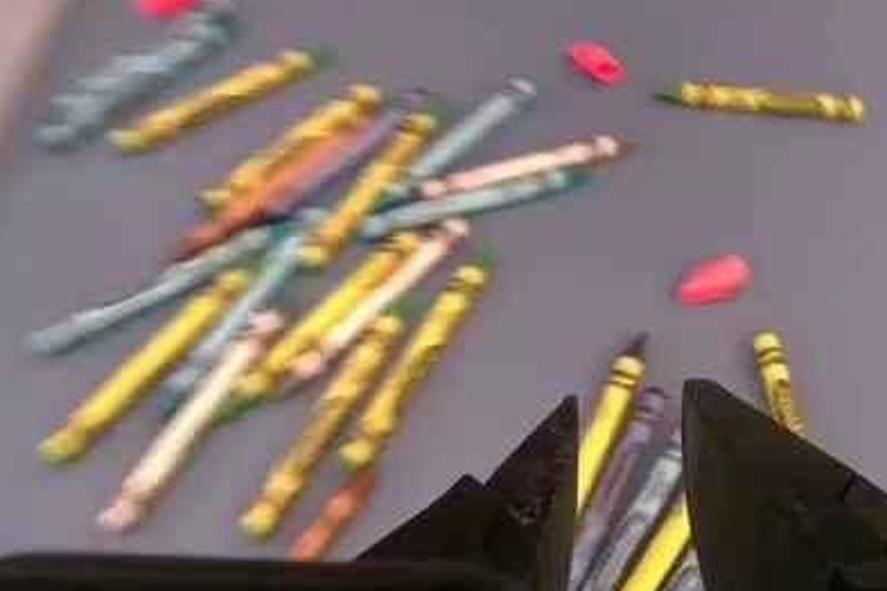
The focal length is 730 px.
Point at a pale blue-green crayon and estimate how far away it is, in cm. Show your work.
Location: (499, 195)
Endpoints: (360, 229), (590, 173)
Size in pixels = √((590 − 360)² + (229 − 173)²) = 237 px
Real size ≈ 9.1 cm
Depth = focal length × real size / size in pixels = 730 × 9.1 / 237 = 28.0 cm
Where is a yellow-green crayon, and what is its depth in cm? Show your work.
Location: (454, 303)
Endpoints: (350, 465), (488, 253)
Size in pixels = √((488 − 350)² + (465 − 253)²) = 253 px
Real size ≈ 8.9 cm
Depth = focal length × real size / size in pixels = 730 × 8.9 / 253 = 25.7 cm
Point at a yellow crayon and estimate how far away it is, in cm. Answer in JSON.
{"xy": [179, 334], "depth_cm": 24.1}
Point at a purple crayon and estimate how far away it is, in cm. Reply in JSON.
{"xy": [606, 508], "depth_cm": 22.6}
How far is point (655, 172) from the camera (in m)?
0.29
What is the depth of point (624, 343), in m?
0.26
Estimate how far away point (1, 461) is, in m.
0.22
